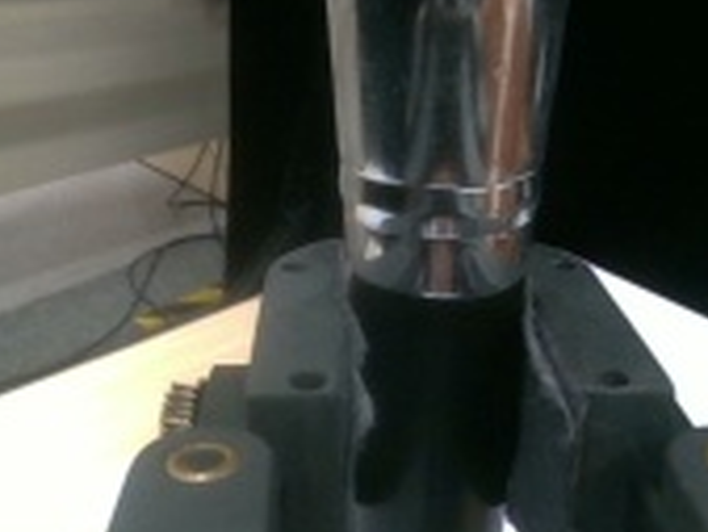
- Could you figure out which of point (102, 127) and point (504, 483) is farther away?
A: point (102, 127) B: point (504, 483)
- A: point (102, 127)
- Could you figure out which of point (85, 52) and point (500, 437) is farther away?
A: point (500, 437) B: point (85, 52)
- B: point (85, 52)
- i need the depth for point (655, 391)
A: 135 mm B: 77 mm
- B: 77 mm
